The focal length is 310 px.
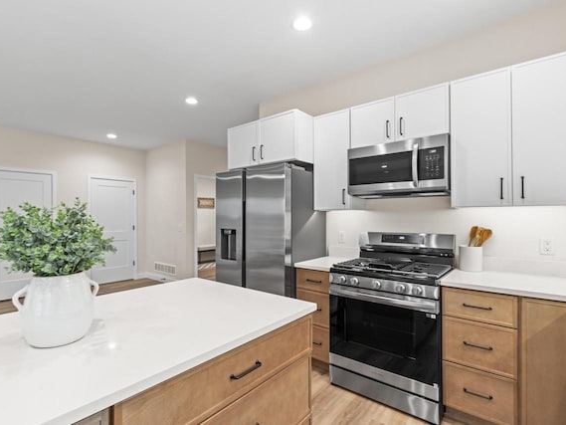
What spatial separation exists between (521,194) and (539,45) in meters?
1.12

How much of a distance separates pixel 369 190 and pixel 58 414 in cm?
233

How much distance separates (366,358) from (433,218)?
126 cm

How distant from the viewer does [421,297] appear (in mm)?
2045

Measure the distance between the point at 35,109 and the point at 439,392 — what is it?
534 centimetres

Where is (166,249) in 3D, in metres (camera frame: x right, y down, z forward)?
(-2.28, 0.72, 5.95)

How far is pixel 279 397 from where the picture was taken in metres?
1.23

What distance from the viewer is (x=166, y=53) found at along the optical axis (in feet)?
8.80

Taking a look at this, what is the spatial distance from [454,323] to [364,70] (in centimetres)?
236

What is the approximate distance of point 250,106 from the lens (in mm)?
4043

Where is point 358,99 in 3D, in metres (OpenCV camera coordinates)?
(0.75, -1.13, 3.08)

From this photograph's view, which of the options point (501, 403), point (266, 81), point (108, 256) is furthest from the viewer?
point (108, 256)

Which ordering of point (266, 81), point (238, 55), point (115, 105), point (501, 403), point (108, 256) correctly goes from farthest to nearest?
point (108, 256) > point (115, 105) > point (266, 81) > point (238, 55) > point (501, 403)

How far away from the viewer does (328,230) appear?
10.7ft

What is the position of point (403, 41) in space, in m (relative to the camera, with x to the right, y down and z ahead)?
(0.99, -1.41, 2.58)

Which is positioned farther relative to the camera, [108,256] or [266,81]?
[108,256]

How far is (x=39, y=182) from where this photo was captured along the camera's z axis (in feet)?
16.4

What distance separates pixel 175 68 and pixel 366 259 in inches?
100

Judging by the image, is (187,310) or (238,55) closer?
(187,310)

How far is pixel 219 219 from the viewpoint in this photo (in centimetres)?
332

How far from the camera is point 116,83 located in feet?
10.6

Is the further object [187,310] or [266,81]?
[266,81]

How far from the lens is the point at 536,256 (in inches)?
87.4
